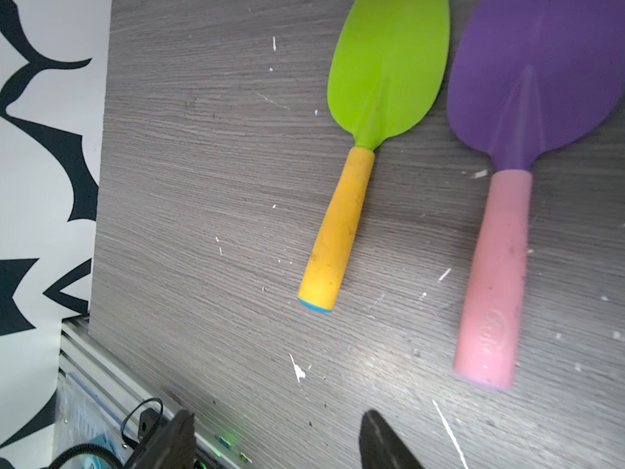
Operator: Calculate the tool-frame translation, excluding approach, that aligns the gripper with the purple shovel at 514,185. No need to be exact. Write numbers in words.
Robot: right by eleven centimetres, up by five centimetres
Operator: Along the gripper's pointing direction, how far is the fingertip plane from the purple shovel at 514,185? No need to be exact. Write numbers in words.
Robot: eight centimetres
